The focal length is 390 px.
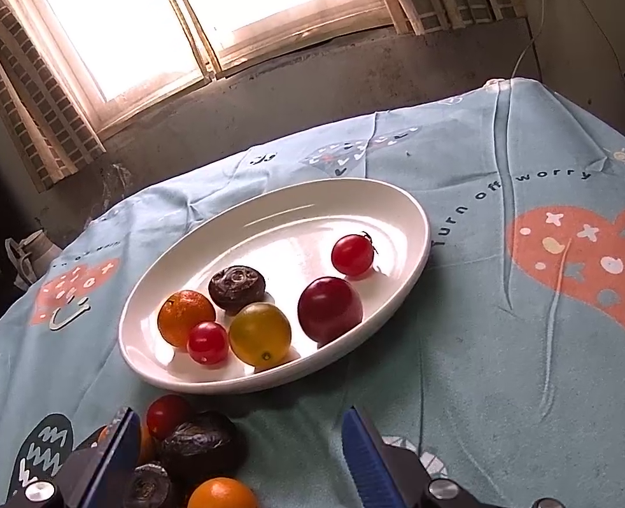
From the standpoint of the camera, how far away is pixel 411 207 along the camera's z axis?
0.969 ft

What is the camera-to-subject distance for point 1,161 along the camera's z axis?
1267 mm

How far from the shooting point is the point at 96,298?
0.408 meters

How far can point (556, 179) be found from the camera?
0.288 m

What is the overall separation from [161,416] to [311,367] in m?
0.095

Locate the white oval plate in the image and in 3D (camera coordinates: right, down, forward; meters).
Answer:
(403, 204), at (0.073, -0.041, 0.308)

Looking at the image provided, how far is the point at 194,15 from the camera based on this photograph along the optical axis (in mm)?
942

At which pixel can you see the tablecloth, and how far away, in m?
[536,408], 0.149 m

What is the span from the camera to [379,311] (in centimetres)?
20.3

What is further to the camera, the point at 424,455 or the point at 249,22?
the point at 249,22

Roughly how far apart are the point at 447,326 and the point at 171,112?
116.9 centimetres

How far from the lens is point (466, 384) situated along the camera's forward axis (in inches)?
6.97

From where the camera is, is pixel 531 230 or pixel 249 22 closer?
pixel 531 230

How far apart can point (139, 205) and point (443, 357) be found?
26.14 inches

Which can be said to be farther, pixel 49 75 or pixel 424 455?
pixel 49 75

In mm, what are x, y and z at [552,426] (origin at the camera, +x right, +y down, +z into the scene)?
(111, 70, 139)

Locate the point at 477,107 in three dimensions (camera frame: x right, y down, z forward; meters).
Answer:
(0.229, -0.203, 0.477)

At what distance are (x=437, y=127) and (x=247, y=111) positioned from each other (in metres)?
0.794

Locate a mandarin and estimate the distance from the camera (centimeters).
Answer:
(186, 317), 26.3 centimeters

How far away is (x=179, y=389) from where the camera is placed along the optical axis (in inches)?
7.99
